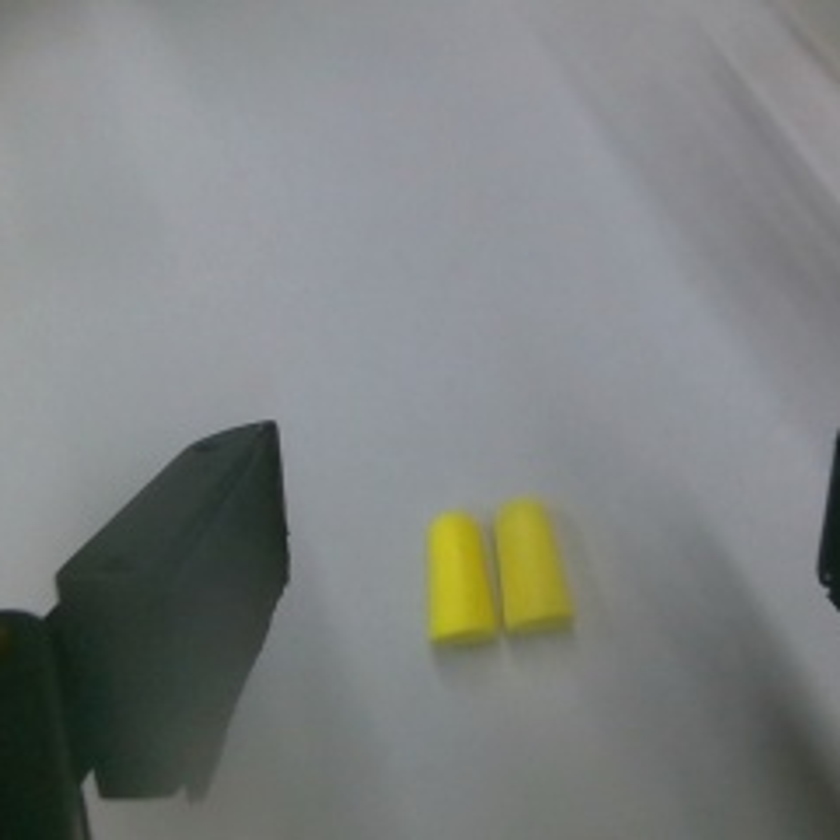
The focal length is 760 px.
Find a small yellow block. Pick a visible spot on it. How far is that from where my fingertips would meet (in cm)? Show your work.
Where the fingertips would meet: at (545, 463), depth ≈ 11.2 cm
Small yellow block: at (533, 586), depth ≈ 13.6 cm
Ahead = object depth − fingertip depth = 13.6 − 11.2 = 2.4 cm
Right of the fingertips ≈ 0.0 cm
Down from the fingertips ≈ 2.3 cm
Total distance = √(ahead² + right² + down²) = √(2.4² + 0.0² + 2.3²) = 3.3 cm
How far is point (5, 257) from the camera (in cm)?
20.8
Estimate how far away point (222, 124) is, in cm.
21.7
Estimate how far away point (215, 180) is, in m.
0.207
